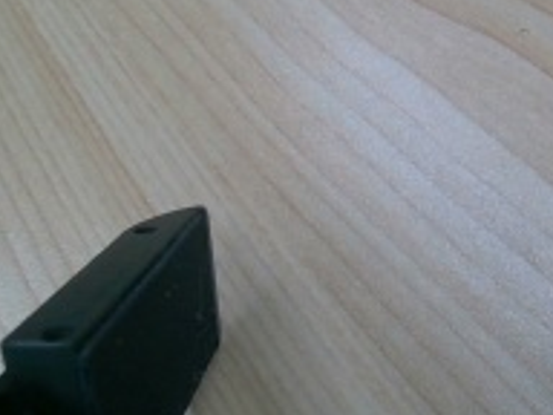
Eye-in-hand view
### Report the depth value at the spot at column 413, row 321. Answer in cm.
10.1 cm

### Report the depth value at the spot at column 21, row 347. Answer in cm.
6.2 cm

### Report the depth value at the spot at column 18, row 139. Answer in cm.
13.2 cm

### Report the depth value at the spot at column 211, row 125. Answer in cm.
12.6 cm

